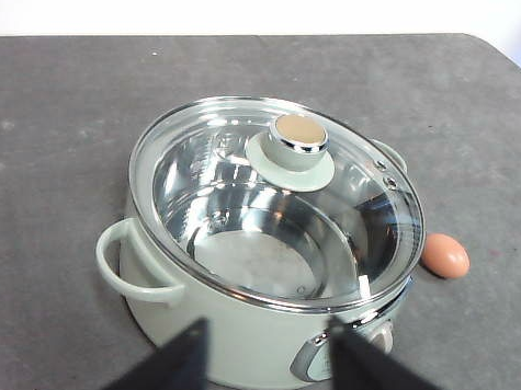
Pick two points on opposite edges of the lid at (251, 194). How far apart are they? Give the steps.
Physical size ≈ 23.3 cm
Opposite edges: (136, 146), (415, 263)
Size in pixels = √((415 − 136)² + (263 − 146)²) = 303 px
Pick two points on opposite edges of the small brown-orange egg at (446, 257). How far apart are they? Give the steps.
Physical size ≈ 4.4 cm
Opposite edges: (441, 276), (452, 238)
Size in pixels = √((452 − 441)² + (276 − 238)²) = 40 px
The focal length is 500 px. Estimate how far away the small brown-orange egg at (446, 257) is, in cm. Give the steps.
Distance = focal length × physical size ÷ size in pixels = 500 × 4.4 ÷ 40 = 55.0 cm
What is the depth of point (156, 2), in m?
0.744
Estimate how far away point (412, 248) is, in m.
0.396
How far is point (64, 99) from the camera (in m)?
0.627
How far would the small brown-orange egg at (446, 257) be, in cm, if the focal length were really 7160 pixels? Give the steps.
Distance = focal length × physical size ÷ size in pixels = 7160 × 4.4 ÷ 40 = 787.6 cm
